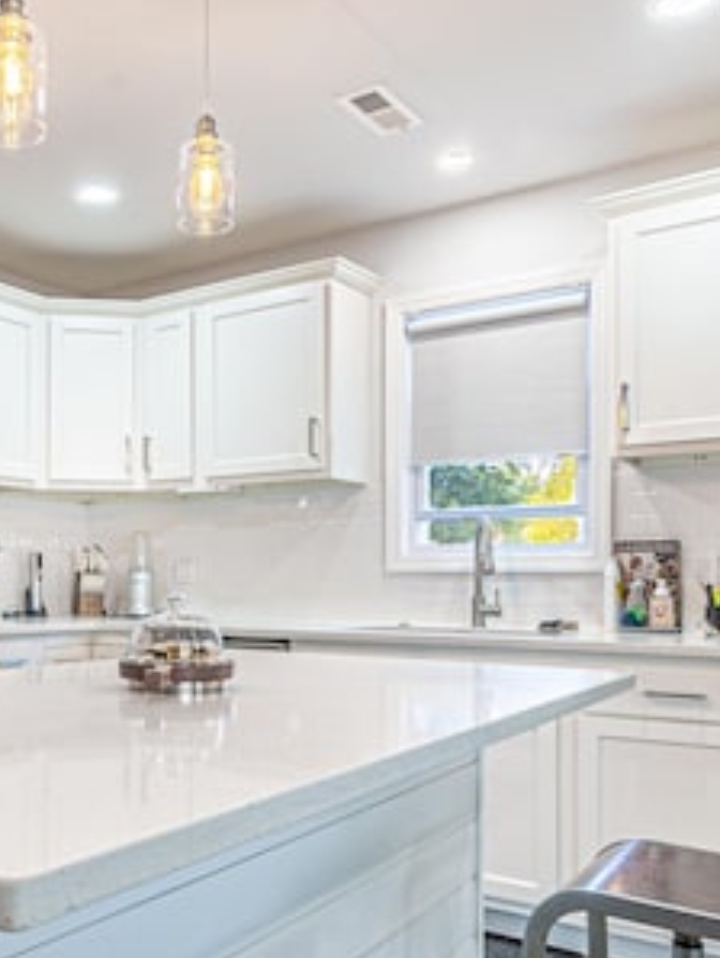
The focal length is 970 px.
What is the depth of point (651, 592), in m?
3.314
